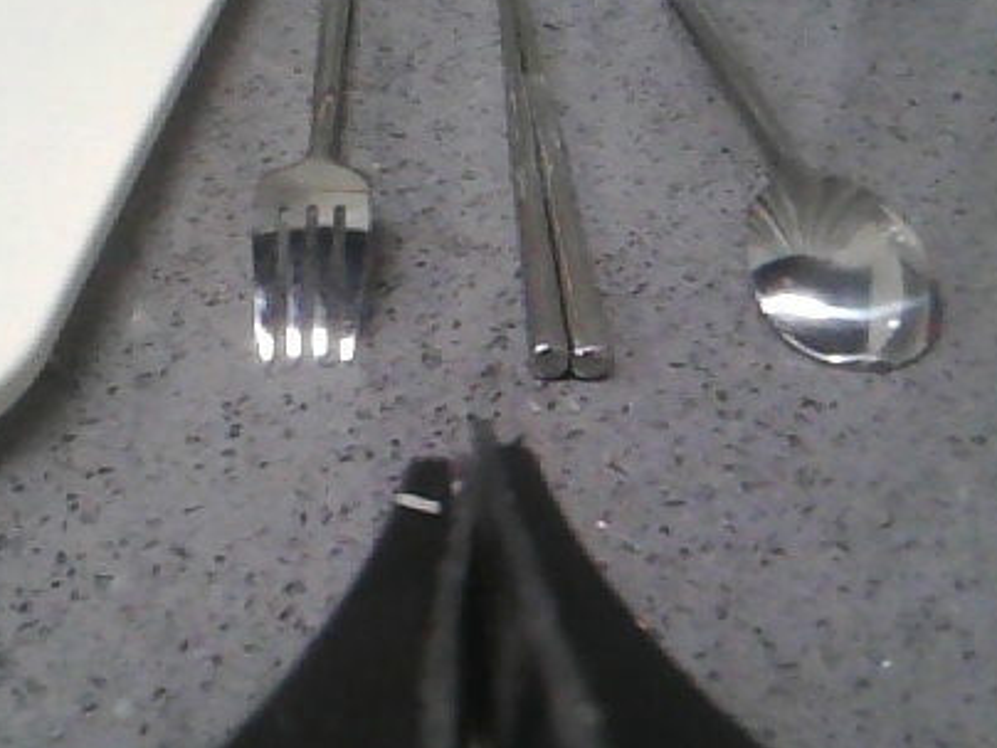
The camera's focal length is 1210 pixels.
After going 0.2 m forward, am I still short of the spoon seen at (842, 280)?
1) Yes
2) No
2

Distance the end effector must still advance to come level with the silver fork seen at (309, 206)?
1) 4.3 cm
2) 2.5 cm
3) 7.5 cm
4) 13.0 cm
4

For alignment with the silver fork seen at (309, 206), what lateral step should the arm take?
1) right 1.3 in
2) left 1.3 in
2

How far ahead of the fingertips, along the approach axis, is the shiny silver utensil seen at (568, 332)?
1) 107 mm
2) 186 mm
1

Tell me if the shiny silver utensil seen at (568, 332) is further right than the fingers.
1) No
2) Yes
2

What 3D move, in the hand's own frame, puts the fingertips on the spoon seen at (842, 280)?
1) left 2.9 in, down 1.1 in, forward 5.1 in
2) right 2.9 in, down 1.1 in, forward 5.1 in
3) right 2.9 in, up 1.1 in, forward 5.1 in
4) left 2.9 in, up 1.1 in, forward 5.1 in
2

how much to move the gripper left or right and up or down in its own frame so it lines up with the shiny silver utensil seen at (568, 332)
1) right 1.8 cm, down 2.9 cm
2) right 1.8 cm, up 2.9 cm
1

